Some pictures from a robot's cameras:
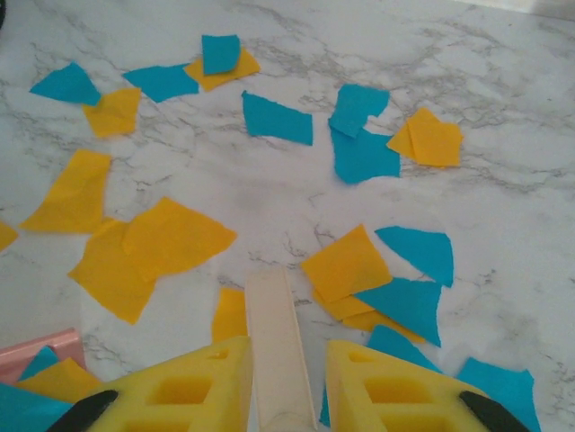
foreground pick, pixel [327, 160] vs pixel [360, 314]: Pixel [360, 314]
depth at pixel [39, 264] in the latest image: 25.2 cm
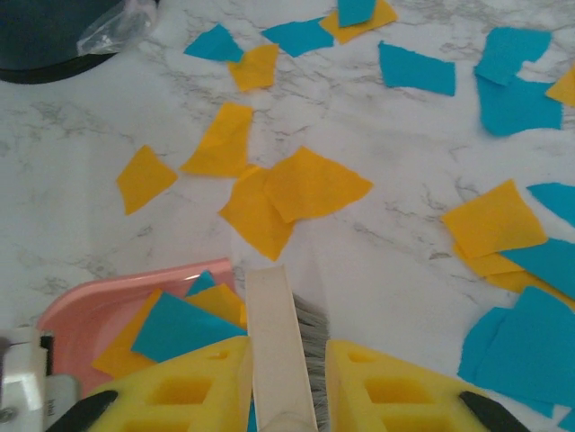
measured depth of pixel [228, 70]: 33.6 cm
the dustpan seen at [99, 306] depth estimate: 24.6 cm
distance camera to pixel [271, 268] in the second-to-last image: 26.6 cm
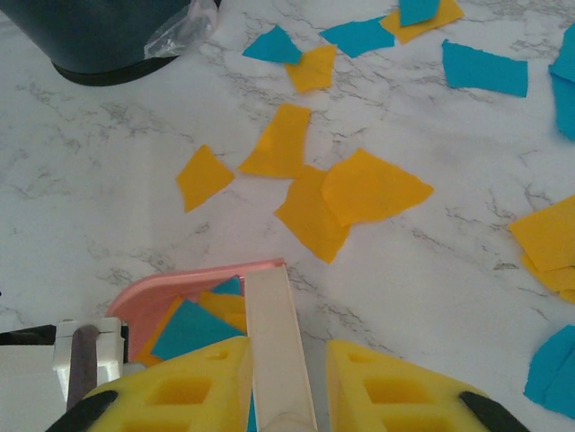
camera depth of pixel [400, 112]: 29.5 cm
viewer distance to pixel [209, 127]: 33.5 cm
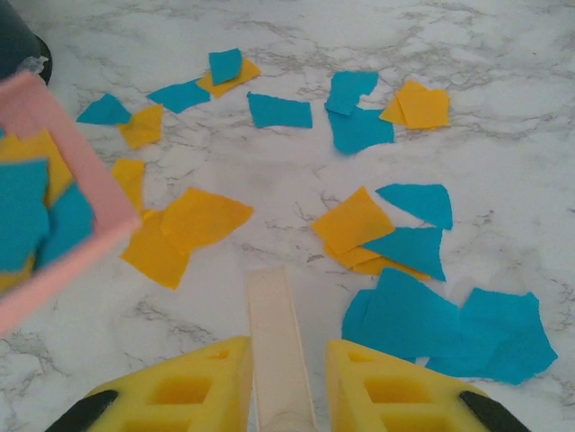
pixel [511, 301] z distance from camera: 26.4 cm
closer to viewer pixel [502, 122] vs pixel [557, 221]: Pixel [557, 221]
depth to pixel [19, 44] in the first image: 33.9 cm
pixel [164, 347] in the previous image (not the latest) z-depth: 24.8 cm
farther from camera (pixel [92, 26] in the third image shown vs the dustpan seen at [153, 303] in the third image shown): Pixel [92, 26] in the third image shown
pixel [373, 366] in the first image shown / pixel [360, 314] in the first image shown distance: 19.1 cm
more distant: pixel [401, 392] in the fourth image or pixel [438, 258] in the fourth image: Pixel [438, 258] in the fourth image
